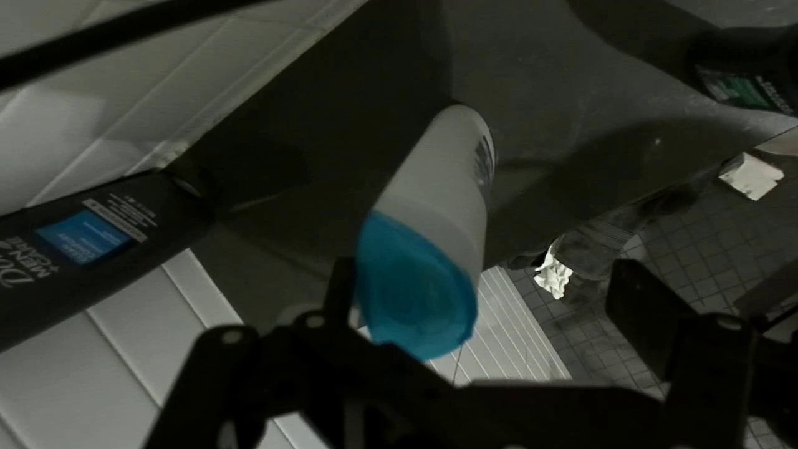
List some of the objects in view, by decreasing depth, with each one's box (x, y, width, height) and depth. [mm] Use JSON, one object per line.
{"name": "crumpled white paper", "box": [533, 245, 41, 54], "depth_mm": 1358}
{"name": "crumpled white paper", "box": [719, 152, 65, 49], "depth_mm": 1132}
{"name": "black bottle", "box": [0, 173, 213, 177], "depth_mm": 290}
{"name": "black bottle", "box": [687, 26, 111, 89], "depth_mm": 206}

